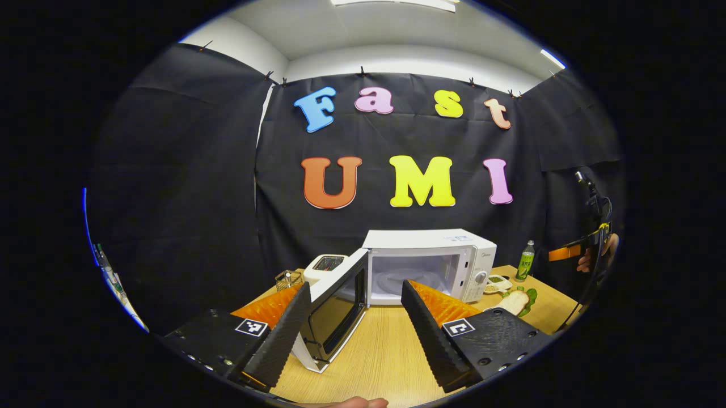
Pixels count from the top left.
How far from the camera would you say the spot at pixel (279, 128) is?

0.916 metres.

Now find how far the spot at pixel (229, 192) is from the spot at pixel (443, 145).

1.147 metres.

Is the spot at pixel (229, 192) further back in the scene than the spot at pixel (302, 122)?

No.

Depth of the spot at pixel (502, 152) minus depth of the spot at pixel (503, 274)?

0.199 metres.

